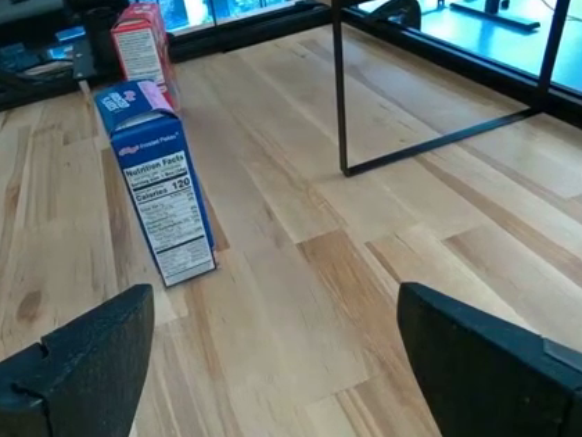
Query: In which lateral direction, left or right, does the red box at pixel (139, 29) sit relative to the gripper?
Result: left
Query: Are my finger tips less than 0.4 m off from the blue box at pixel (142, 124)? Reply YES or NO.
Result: YES
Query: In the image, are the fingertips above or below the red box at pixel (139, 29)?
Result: below
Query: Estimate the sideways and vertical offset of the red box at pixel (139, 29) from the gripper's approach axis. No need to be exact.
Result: 0.11 m to the left, then 0.08 m up
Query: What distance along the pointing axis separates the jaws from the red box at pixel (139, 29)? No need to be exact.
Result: 0.38 m
